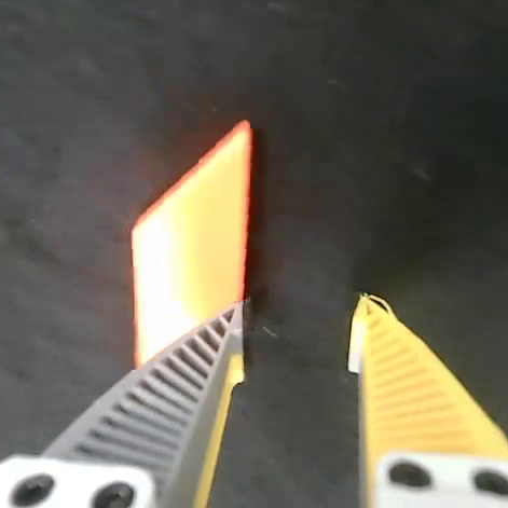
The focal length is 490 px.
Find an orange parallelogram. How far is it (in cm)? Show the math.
Pixel: (193, 244)
Edge pixels: (131, 239), (248, 245)
Size in the image = sqrt((248 - 131)**2 + (245 - 239)**2) = 117 px
Real size ~ 3.0 cm
Depth = focal length * real size / size in the image = 490 * 3.0 / 117 = 12.6 cm
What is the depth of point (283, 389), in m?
0.154
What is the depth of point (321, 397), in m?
0.156
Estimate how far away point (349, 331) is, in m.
0.145
